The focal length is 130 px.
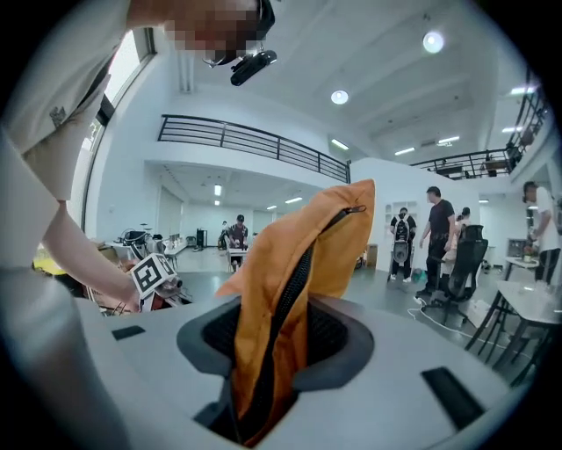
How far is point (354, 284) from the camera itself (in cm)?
227.5

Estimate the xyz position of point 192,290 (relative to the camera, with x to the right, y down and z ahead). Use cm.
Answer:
(-134.2, 99.5, 176.7)

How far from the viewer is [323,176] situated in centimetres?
399.7

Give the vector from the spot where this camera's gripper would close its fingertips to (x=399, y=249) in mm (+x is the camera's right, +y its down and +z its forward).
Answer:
(2422, 382, 1980)

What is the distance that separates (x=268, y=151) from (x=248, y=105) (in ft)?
5.679

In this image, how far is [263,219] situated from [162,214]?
16.788ft

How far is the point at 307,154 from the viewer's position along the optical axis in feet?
12.667

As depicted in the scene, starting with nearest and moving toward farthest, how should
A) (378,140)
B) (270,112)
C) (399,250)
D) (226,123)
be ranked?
1. (399,250)
2. (226,123)
3. (270,112)
4. (378,140)

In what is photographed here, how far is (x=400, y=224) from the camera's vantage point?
7.055 ft

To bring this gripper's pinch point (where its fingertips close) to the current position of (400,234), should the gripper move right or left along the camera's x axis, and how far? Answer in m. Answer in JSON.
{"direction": "right", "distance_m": 2.505}

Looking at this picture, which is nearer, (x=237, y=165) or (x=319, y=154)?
(x=237, y=165)

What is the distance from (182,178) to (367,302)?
571.3 centimetres

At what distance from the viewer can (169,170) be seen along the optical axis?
316.4cm

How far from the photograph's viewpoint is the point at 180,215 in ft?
19.275

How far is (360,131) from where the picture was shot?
5.115 meters

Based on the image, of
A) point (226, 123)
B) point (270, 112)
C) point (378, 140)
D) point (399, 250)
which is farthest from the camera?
point (378, 140)

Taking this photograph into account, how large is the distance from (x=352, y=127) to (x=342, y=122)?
28.03 inches

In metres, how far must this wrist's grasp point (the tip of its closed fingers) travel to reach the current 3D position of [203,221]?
7.766

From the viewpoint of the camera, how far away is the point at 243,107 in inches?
118.90

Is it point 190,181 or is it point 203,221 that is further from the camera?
point 203,221

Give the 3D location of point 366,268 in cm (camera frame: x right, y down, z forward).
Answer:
(250.7, 116.5, 326.1)

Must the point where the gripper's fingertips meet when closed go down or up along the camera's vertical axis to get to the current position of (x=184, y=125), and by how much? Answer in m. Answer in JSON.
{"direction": "up", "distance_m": 2.546}

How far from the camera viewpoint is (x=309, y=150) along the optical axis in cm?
398.0

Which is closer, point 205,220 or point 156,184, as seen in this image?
point 156,184

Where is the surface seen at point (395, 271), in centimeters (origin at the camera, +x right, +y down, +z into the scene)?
(255.9, 95.3, 225.1)

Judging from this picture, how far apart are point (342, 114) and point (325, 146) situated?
206.7 cm

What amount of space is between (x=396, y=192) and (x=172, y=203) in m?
7.858
